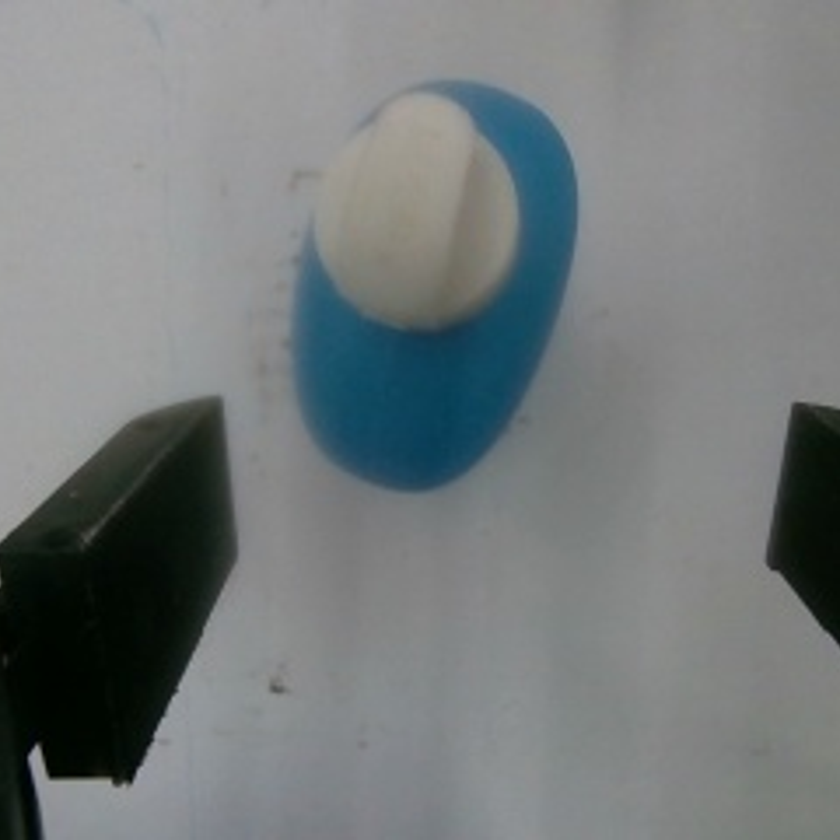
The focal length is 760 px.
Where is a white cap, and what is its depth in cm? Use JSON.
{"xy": [418, 211], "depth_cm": 11.0}
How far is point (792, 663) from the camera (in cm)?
29.4
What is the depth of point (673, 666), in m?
0.299
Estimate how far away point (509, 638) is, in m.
0.306
